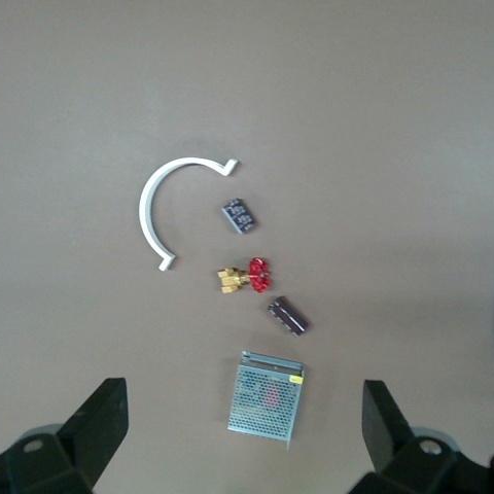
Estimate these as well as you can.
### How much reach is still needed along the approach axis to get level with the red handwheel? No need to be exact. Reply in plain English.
Looks like 41 centimeters.

